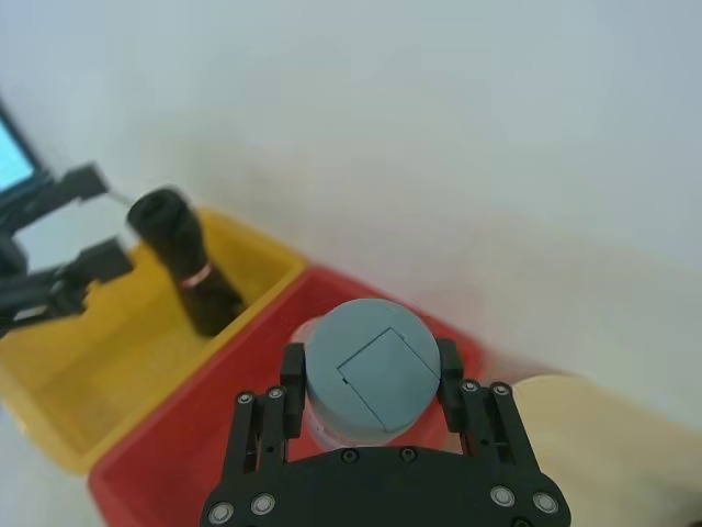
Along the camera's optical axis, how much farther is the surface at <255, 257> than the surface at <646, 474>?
about 143 mm
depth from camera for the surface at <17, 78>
about 602 mm
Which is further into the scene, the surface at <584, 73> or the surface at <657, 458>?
the surface at <657, 458>
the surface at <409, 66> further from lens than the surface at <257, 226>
no
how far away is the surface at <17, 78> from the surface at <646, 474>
about 850 mm
